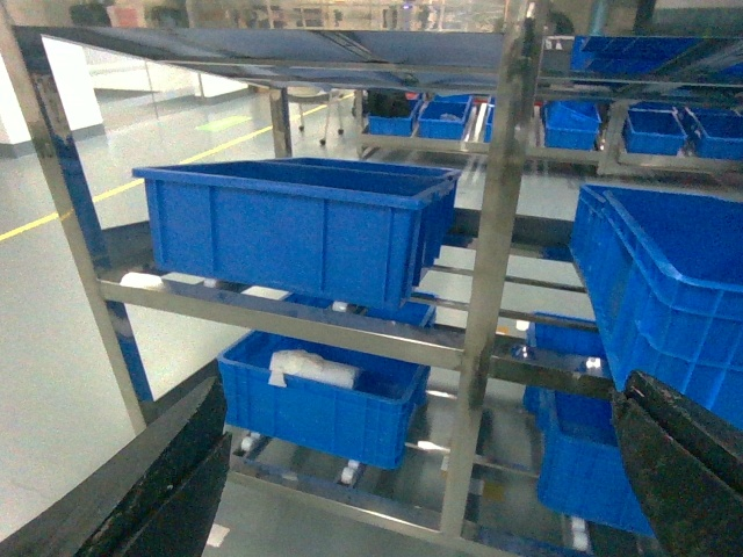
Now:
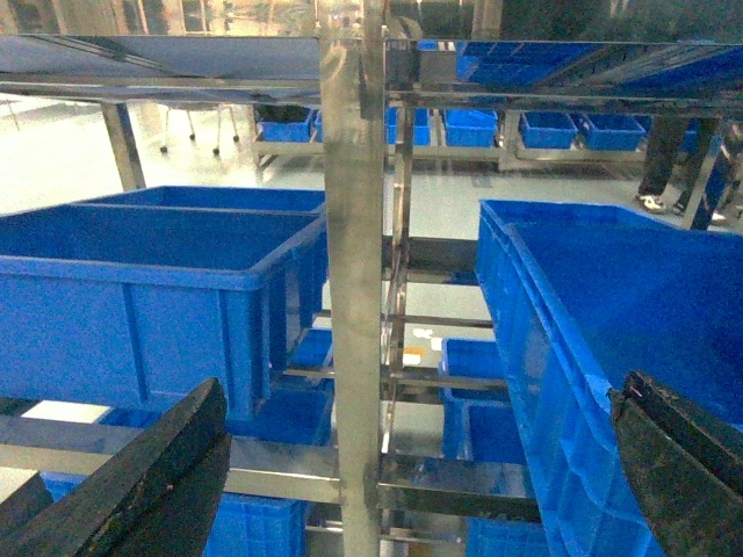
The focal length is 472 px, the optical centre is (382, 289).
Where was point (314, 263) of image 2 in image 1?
[440, 214]
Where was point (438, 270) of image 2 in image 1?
[533, 247]
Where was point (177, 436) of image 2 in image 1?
on the gripper
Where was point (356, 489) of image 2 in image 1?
[474, 360]
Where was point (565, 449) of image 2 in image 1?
[638, 324]
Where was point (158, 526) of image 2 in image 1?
on the gripper
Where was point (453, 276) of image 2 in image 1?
[545, 254]
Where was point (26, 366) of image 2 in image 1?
[245, 258]
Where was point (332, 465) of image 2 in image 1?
[458, 342]
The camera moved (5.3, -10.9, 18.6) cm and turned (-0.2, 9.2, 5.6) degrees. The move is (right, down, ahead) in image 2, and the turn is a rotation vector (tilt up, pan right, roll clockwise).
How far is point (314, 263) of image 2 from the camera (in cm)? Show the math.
Match in image 1: (440, 214)
Lens distortion: small
Corrected for the turn = (440, 214) rotated by (0.2, -9.2, -5.6) degrees = (356, 211)
Disparity in y = 211 - 263 = -52 px
Pixels from centre = 211 - 289 = -78 px
Depth = (focal length · move down - pixels from centre · move ahead) / disparity = (472 · (-10.9) - (-78) · 18.6) / (-52) = (-5144.8 - (-1450.8)) / (-52) = -3694 / (-52) = 71.0 cm
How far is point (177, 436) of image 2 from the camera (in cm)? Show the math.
Match in image 1: it moves with the camera, so can't triangulate
Depth by eye ≈ 8.1 cm
